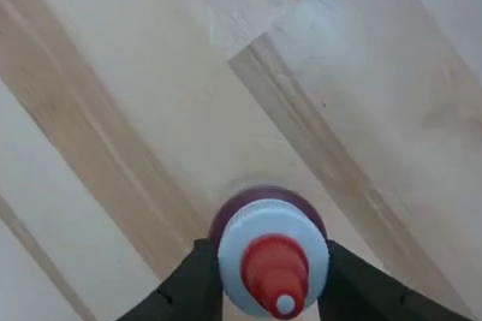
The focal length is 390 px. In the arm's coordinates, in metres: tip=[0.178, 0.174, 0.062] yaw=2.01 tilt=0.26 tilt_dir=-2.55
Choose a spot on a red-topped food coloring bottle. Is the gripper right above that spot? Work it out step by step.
Red-topped food coloring bottle: pixel (271, 263)
Going straight down, the gripper lands at: (268, 254)
Offset right in the image ≈ -0.001 m
Offset up in the image ≈ 0.005 m (measured parallel to the ground, though from here the point appears below the landing spot)
Image right, in the arm's axes = (cos(yaw), sin(yaw)) = (cos(2.01), sin(2.01)) = (-0.425, 0.905)
Image up, in the arm's axes = (-sin(yaw), cos(yaw)) = (-0.905, -0.425)
Move = offset right × image right + offset up × image up = -0.001 × (-0.425, 0.905) + 0.005 × (-0.905, -0.425) = (-0.004, -0.003) m
Goal = tip + move = (0.178, 0.174) + (-0.004, -0.003) = (0.174, 0.171) m
Distance to move = √((-0.004)² + (-0.003)²) = 0.005 m
Lined up (within 0.02 m)? 0.005 < 0.02, so yes
